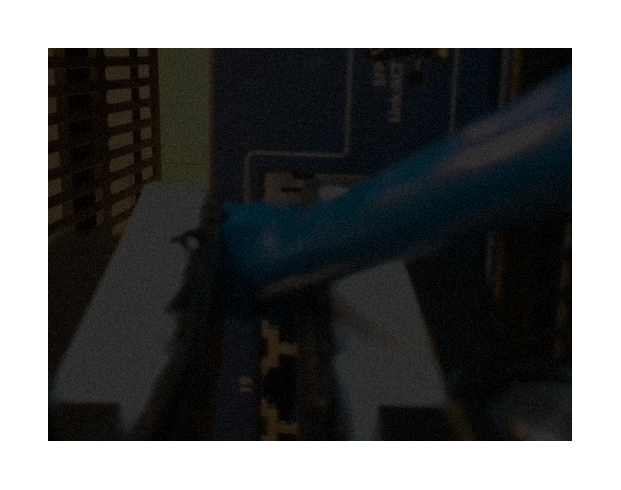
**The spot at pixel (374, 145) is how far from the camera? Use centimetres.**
11.1 centimetres.

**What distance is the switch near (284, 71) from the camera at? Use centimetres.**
11.0 centimetres.

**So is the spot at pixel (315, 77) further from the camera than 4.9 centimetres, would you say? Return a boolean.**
True

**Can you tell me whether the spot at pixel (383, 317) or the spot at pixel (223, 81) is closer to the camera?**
The spot at pixel (383, 317).

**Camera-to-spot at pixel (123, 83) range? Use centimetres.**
45.3 centimetres.

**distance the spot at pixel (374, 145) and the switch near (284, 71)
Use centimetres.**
1.8 centimetres.

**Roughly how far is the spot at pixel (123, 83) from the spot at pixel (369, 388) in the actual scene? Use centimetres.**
42.2 centimetres.

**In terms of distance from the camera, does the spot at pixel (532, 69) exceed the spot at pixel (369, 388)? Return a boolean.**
True

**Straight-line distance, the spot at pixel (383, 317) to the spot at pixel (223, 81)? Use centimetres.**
5.2 centimetres.

